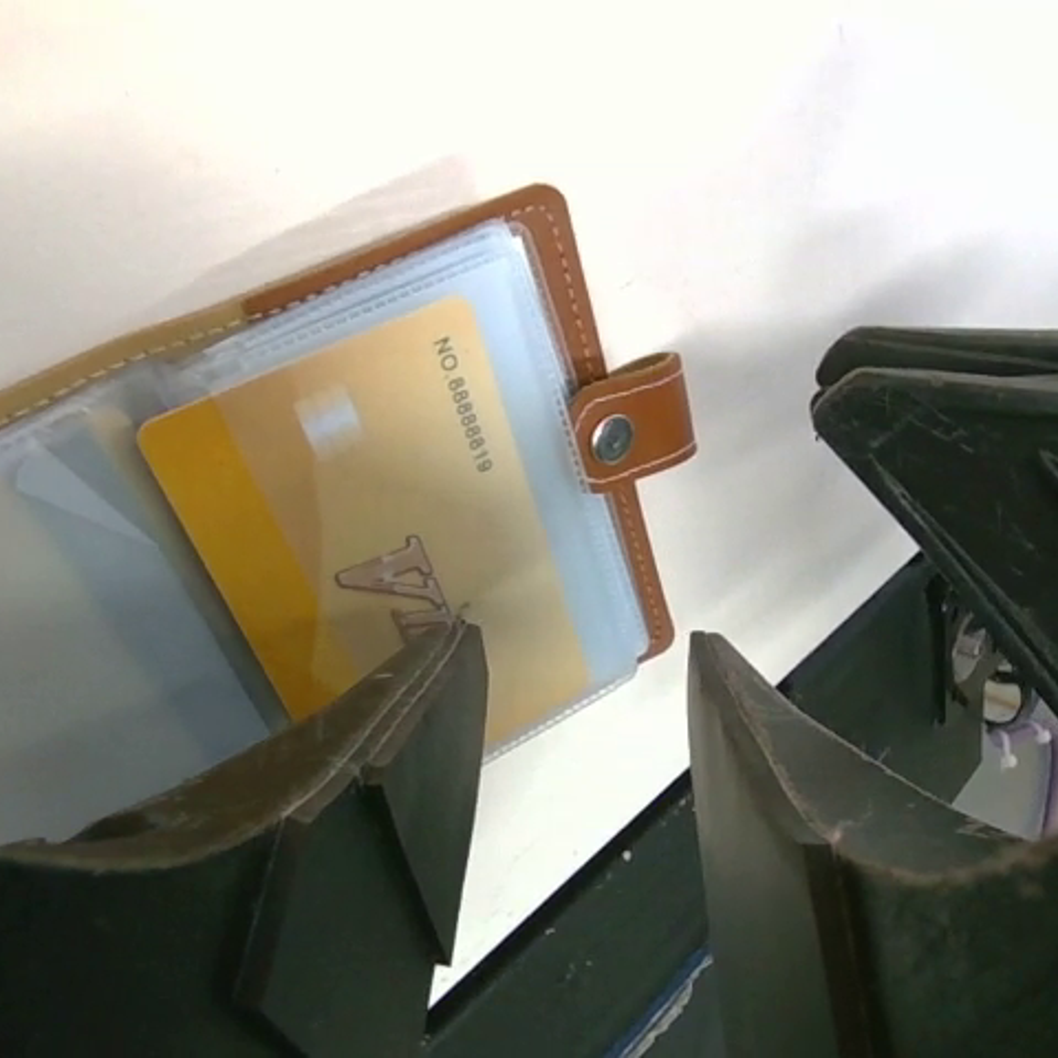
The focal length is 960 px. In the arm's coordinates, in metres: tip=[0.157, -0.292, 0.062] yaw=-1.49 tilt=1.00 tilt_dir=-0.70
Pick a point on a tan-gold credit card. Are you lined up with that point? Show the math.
Tan-gold credit card: at (342, 483)
Where the gripper would land if lowered vertically: (432, 594)
Error right in the picture: about -0.016 m
Error up in the picture: about 0.023 m
Picture right, in the arm's axes = (cos(yaw), sin(yaw)) = (cos(-1.49), sin(-1.49)) = (0.081, -0.997)
Picture up, in the arm's axes = (-sin(yaw), cos(yaw)) = (0.997, 0.081)
Move = error right * picture right + error up * picture up = -0.016 * (0.081, -0.997) + 0.023 * (0.997, 0.081) = (0.022, 0.018) m
New position = tip + move = (0.157, -0.292) + (0.022, 0.018) = (0.179, -0.274) m
Length of the move = sqrt(0.022^2 + 0.018^2) = 0.028 m
Lined up (within 0.02 m)? 0.028 >= 0.02, so no
